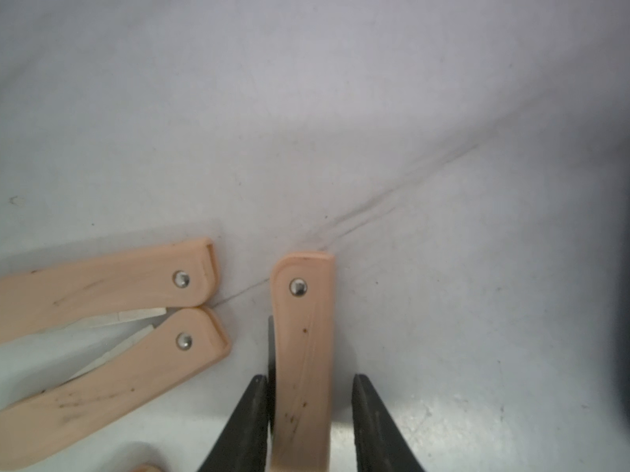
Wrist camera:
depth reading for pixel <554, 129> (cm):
8.8
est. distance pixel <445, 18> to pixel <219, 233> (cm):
9.8
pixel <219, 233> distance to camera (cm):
9.2
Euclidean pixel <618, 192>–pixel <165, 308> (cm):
15.3
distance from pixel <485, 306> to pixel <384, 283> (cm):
3.4
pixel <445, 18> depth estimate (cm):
8.6
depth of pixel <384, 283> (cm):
9.2
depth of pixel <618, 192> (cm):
8.9
